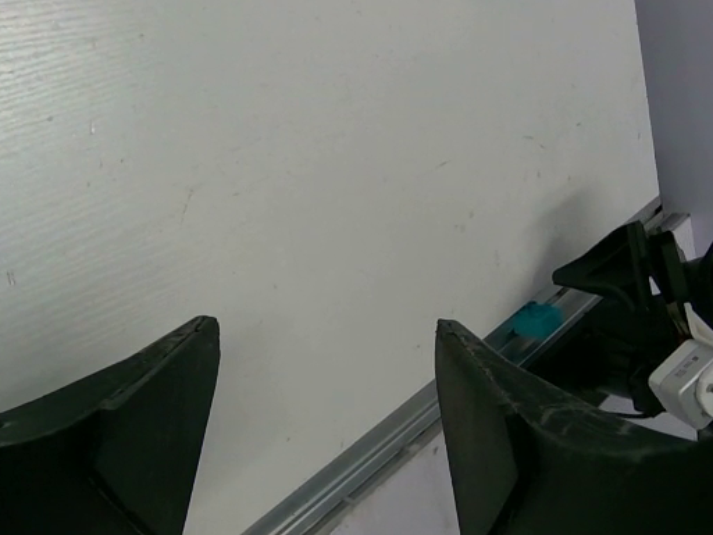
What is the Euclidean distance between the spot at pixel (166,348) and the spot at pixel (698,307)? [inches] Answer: roughly 15.6 inches
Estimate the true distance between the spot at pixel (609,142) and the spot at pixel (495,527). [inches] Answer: 22.7 inches
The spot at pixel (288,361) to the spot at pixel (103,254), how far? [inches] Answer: Roughly 5.3 inches in a straight line.
